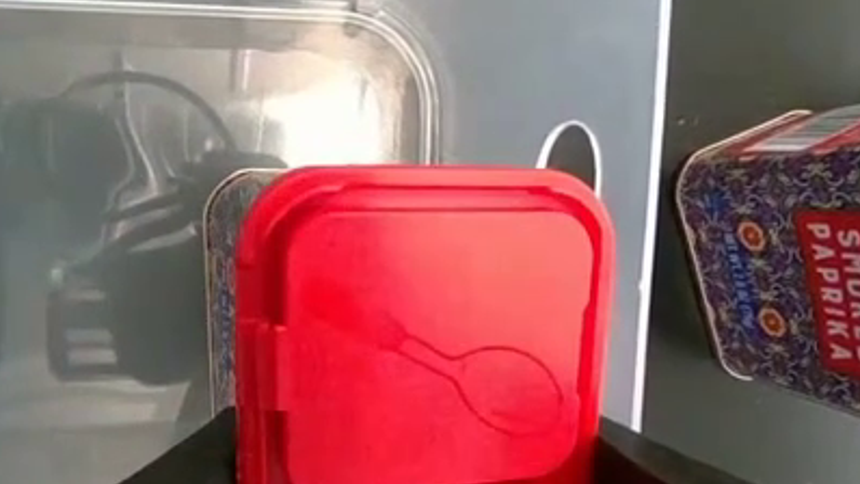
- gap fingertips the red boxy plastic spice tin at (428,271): 4 cm
